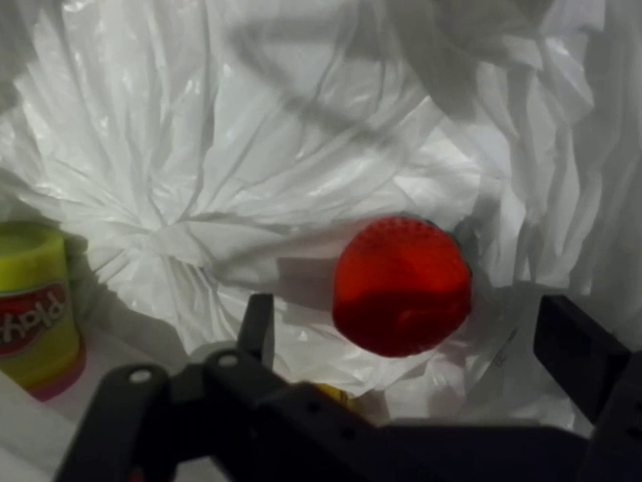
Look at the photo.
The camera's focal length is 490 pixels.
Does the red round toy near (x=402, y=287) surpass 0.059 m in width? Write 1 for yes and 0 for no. 0
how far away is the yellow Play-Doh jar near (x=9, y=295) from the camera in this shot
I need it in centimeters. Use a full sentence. From where the picture was taken, the yellow Play-Doh jar near (x=9, y=295) is about 16.3 cm away.
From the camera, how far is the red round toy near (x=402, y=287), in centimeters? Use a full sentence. The z-distance from the camera to the red round toy near (x=402, y=287) is 15.0 cm.
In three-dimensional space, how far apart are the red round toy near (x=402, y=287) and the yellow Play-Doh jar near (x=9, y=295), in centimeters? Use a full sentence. The red round toy near (x=402, y=287) and the yellow Play-Doh jar near (x=9, y=295) are 12.9 cm apart.
